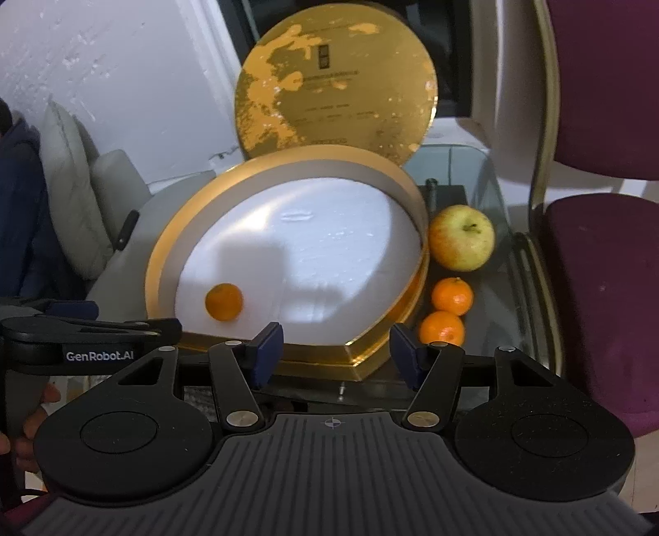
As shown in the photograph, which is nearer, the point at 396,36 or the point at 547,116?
the point at 547,116

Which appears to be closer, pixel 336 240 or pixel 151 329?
pixel 151 329

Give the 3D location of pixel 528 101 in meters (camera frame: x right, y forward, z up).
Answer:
(0.334, 0.407, 0.282)

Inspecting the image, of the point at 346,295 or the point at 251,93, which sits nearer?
the point at 346,295

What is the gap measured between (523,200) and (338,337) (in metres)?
0.511

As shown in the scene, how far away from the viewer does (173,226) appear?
42.8 cm

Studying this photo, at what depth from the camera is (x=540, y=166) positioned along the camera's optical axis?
408mm

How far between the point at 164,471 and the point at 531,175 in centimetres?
66.8

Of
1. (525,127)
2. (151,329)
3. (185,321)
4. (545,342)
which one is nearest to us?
(151,329)

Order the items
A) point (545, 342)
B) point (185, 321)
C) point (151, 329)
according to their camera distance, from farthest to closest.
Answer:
point (185, 321), point (545, 342), point (151, 329)

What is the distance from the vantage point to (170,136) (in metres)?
0.606

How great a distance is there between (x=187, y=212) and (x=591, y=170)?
68.4cm

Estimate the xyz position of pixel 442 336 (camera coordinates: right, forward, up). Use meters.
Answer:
(0.104, 0.287, -0.073)

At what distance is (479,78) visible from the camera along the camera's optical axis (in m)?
0.495

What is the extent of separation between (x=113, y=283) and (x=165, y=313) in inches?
8.84

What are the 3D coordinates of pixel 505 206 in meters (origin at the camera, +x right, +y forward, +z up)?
(0.285, 0.462, 0.096)

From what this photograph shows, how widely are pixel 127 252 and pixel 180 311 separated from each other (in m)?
0.241

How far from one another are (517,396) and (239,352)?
84mm

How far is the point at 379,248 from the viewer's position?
0.390m

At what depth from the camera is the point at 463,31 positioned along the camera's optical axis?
0.439 meters

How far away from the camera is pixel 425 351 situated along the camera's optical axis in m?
0.097

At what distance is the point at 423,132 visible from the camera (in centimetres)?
44.7

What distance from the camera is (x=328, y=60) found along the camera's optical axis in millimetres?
449
